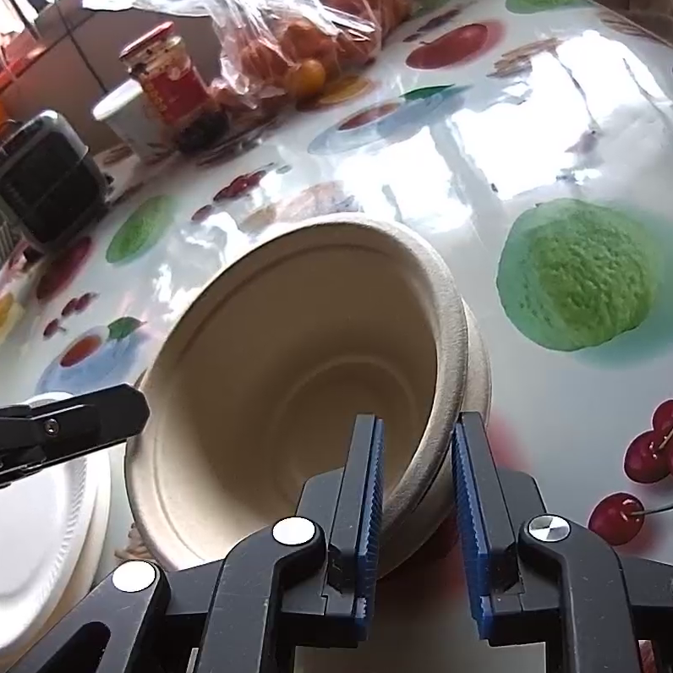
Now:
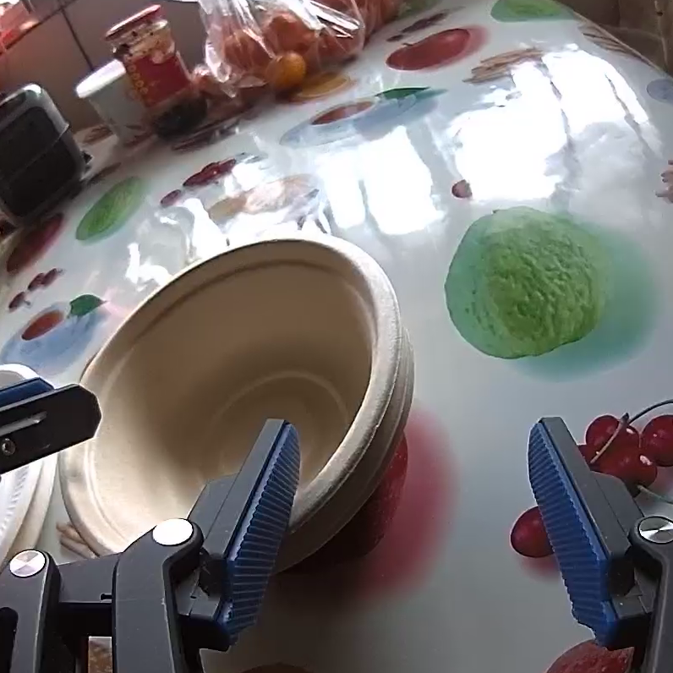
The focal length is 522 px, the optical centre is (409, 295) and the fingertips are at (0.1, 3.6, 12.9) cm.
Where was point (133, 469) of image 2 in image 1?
[201, 482]
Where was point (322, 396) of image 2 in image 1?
[388, 381]
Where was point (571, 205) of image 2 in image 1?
[612, 192]
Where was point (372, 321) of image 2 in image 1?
[431, 306]
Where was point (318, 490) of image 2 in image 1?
[412, 483]
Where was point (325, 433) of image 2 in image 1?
[395, 421]
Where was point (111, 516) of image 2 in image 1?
[184, 533]
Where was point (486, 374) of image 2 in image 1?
[548, 368]
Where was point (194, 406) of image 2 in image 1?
[256, 401]
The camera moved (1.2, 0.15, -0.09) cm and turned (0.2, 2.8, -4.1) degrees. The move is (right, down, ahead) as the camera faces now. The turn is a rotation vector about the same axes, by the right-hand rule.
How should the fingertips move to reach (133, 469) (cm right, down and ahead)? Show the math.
Same point in image 1: (201, 482)
Lens distortion: too large to triangulate
Depth ≈ 16.2 cm
Right of the camera ≈ -10.0 cm
Down from the camera ≈ 6.3 cm
From the fingertips = (right, down, depth) − fingertips = (-10.0, 6.3, 16.2) − (0.1, 3.6, 12.9) = (-10.1, 2.7, 3.3) cm
Would the fingertips close on that exact spot? no
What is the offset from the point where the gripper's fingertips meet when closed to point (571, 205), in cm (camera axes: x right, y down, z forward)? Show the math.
Same point in image 1: (612, 192)
Lens distortion: too large to triangulate
Depth ≈ 24.7 cm
Right of the camera ≈ 8.0 cm
Down from the camera ≈ -4.5 cm
From the fingertips = (right, down, depth) − fingertips = (8.0, -4.5, 24.7) − (0.1, 3.6, 12.9) = (7.9, -8.1, 11.8) cm
Would the fingertips close on that exact spot? no
